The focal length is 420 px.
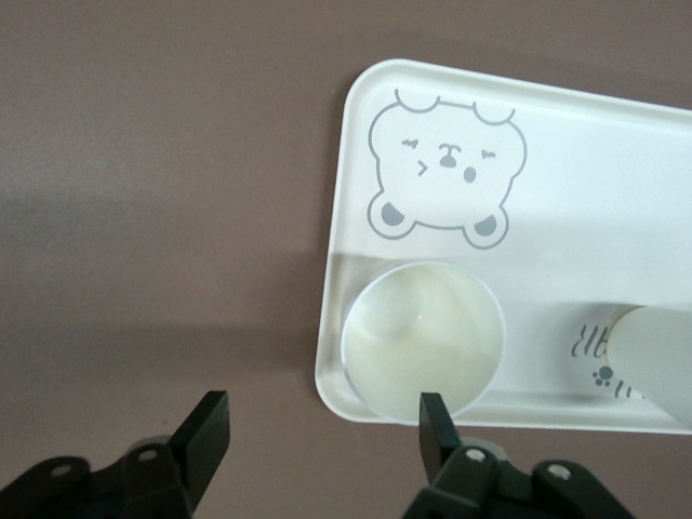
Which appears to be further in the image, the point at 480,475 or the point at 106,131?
the point at 106,131

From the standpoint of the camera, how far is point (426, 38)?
0.251 m

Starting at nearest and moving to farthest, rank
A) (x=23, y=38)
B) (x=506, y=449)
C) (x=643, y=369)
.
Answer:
(x=23, y=38)
(x=643, y=369)
(x=506, y=449)

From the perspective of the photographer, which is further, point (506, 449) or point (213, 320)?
point (506, 449)

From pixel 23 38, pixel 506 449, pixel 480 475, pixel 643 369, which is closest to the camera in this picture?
pixel 480 475

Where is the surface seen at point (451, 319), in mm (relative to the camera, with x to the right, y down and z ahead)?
(59, 32, 244)

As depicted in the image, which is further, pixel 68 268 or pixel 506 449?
pixel 506 449

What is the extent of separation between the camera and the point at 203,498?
0.272m

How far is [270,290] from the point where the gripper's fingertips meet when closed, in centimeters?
11.2

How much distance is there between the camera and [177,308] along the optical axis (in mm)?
253

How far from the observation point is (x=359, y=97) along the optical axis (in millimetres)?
245

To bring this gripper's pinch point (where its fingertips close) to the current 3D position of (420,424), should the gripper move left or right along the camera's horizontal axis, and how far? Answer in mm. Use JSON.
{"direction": "right", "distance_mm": 36}

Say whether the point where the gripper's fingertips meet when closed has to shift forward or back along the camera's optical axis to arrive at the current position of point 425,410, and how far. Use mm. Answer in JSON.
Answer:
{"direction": "back", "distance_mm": 22}

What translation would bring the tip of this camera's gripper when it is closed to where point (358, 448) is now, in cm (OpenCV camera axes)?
(1.6, 6.2, 11.7)

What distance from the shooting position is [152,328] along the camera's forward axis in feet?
0.829

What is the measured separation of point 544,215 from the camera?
0.897ft

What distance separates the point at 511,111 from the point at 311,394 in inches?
8.64

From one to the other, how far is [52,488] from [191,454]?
1.32 inches

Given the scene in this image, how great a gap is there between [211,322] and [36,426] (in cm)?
12.2

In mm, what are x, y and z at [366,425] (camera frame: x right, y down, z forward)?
(11, 108, 280)

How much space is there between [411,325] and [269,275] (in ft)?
0.311

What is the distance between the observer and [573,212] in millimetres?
276

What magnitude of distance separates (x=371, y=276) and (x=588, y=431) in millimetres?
203

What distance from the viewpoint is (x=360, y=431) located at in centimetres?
28.0

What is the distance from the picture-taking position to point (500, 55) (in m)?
0.258

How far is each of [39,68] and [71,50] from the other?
0.065 feet

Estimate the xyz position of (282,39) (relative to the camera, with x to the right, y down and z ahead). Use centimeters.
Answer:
(-3.9, -13.0, 24.1)
